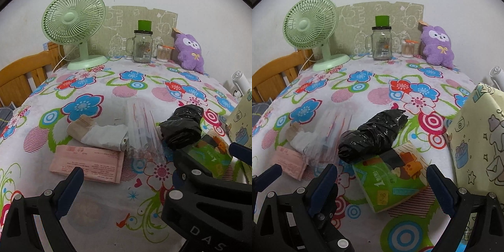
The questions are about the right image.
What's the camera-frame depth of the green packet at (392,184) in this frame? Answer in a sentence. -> Seen from the camera, the green packet at (392,184) lies at a depth of 10.1 cm.
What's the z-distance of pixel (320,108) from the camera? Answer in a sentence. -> Relative to the camera, pixel (320,108) sits at a depth of 22.5 cm.
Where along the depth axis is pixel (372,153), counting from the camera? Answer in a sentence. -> The range from the camera to pixel (372,153) is 12.2 cm.
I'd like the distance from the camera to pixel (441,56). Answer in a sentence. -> Measured from the camera, pixel (441,56) is 35.3 cm away.
